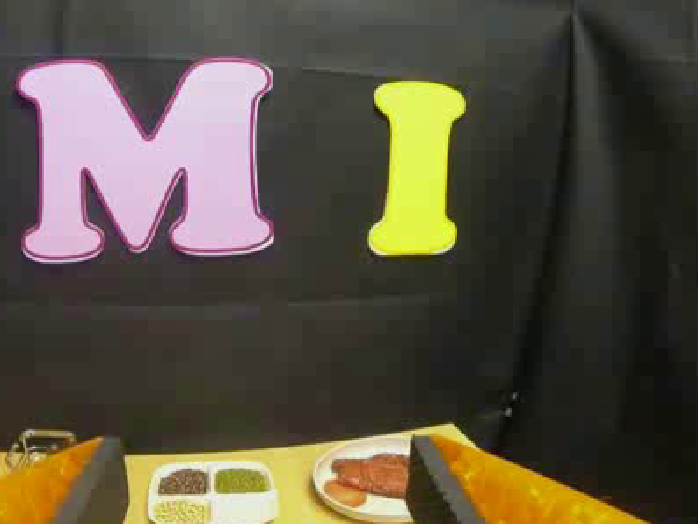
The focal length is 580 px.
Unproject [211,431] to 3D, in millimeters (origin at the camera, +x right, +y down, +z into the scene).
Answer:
(-203, 303, 835)

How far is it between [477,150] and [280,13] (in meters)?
0.40

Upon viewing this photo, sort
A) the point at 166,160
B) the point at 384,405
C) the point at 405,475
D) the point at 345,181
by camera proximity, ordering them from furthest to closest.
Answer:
the point at 384,405
the point at 345,181
the point at 166,160
the point at 405,475

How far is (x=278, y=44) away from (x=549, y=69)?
49.9 cm

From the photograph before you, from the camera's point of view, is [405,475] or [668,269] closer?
[405,475]

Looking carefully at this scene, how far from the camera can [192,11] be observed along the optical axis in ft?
2.37

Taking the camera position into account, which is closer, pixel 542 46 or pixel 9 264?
pixel 9 264

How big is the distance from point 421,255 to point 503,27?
0.48m

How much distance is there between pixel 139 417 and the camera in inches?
31.34

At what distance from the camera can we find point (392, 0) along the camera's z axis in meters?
0.82

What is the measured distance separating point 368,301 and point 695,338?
0.56 metres

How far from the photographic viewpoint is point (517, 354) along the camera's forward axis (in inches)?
40.11

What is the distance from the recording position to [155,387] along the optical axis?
31.36 inches

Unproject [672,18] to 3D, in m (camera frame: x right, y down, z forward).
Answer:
(0.603, -0.478, 0.835)

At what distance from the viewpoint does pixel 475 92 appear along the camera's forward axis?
2.954 feet

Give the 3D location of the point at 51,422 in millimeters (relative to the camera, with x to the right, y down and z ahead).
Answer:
(-435, 288, 755)

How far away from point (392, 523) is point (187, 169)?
1.916 ft

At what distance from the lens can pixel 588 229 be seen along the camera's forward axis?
3.191ft

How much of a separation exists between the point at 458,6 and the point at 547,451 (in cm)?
93.4

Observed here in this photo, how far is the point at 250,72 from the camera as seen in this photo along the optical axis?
2.495ft

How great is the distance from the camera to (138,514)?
60.8 centimetres

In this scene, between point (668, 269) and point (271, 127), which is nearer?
point (271, 127)

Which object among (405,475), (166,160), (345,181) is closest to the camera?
(405,475)
